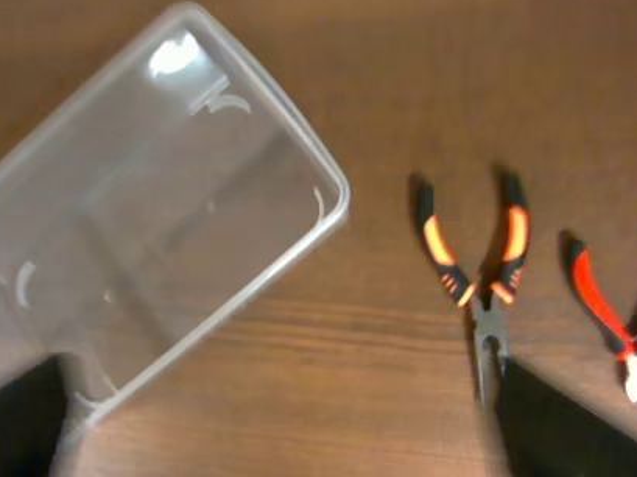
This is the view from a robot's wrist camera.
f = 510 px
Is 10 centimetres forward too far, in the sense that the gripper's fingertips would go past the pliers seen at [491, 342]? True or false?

false

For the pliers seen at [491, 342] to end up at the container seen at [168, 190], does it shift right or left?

left

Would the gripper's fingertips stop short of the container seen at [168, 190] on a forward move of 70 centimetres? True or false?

false

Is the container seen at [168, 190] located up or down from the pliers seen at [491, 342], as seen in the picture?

up

